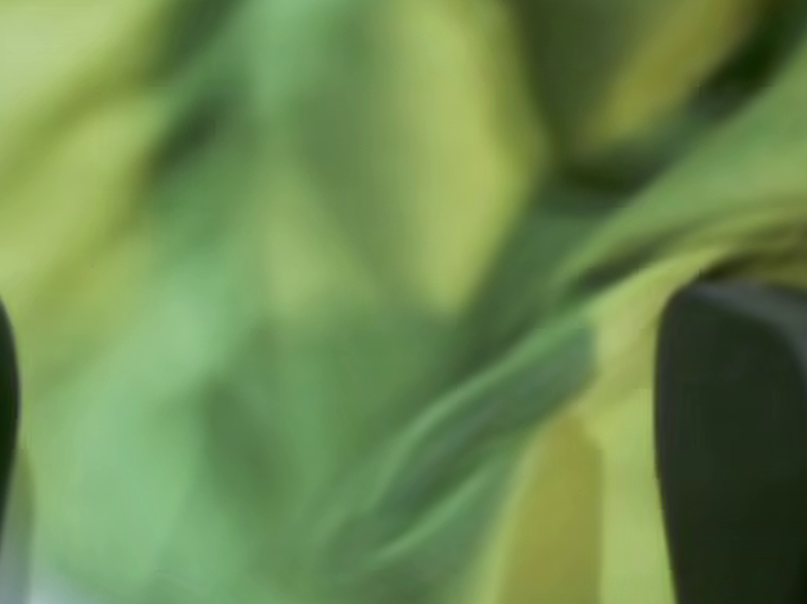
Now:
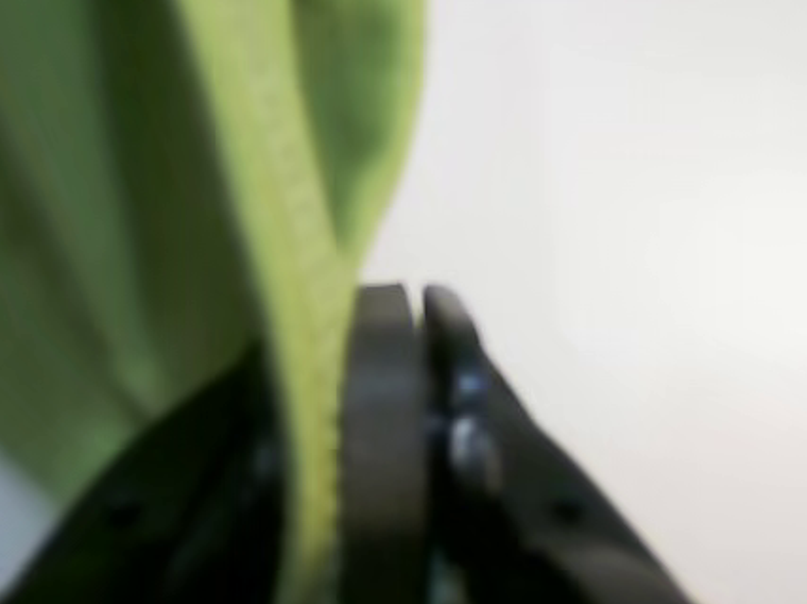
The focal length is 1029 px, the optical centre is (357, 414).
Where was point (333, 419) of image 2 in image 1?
moved
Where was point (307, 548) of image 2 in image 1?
moved
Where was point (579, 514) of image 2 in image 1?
on the gripper
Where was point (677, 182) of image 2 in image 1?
out of view
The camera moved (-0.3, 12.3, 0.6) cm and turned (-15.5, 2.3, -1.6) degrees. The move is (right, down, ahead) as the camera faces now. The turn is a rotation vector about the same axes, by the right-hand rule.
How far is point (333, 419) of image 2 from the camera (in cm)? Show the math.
Match in image 1: it moved, so can't triangulate
Depth by eye ~ 9.6 cm
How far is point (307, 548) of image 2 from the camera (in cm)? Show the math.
Match in image 1: it moved, so can't triangulate
Depth by eye ~ 9.3 cm
